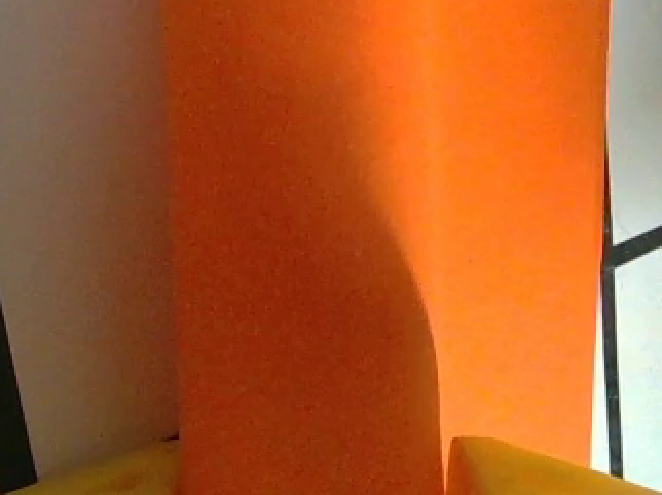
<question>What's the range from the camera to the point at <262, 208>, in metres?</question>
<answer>0.072 m from the camera.</answer>
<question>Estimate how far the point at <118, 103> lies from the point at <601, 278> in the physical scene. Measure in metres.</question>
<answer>~0.090 m</answer>
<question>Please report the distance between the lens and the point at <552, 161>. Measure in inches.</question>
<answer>4.9 in, roughly.</answer>
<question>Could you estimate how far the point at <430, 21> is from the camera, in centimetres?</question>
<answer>The camera is 10.4 cm from the point at <430, 21>.</answer>
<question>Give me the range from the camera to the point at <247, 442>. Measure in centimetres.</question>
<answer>Close to 7.6 cm.</answer>
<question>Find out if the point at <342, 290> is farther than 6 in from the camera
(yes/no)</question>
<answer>No</answer>
